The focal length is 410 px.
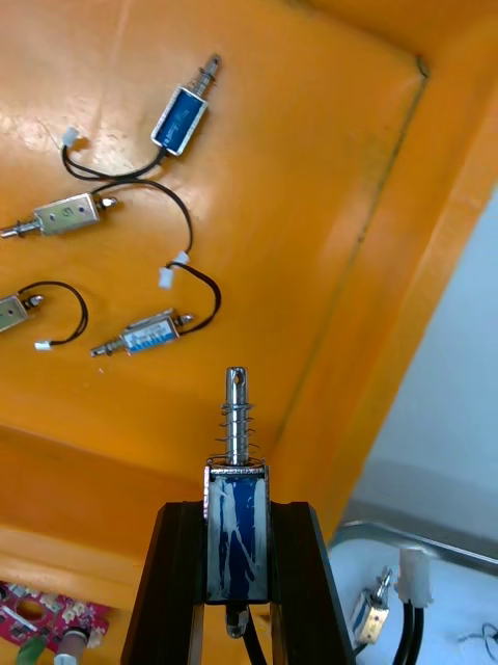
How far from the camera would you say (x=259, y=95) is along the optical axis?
0.208 m

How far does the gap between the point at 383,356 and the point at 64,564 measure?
17.5 cm

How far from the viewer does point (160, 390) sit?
24.0 centimetres

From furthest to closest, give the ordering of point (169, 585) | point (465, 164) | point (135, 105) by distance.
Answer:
point (135, 105) > point (465, 164) > point (169, 585)

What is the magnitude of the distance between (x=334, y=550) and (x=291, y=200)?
22.7cm

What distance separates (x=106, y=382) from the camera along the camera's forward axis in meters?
0.238

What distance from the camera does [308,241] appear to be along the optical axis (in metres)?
0.225

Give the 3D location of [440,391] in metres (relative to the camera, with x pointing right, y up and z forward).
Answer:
(0.126, -0.043, 0.253)

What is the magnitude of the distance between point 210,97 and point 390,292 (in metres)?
0.133

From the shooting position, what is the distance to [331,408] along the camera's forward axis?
200mm

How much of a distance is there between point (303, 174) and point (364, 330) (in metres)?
0.090

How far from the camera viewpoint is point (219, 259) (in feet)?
0.739

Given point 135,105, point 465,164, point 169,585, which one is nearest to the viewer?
point 169,585

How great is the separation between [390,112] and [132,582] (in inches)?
10.61

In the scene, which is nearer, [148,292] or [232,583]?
[232,583]

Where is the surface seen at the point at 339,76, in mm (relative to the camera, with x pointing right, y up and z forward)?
(52, 127, 208)

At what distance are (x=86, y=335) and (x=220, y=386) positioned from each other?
0.082m

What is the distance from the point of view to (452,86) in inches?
7.31

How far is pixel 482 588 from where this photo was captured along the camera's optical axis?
0.285 metres

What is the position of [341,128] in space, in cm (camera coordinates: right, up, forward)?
(5.4, 10.2, 21.3)

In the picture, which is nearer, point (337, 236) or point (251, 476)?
point (251, 476)

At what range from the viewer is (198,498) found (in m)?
0.244

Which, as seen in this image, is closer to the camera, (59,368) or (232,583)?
(232,583)
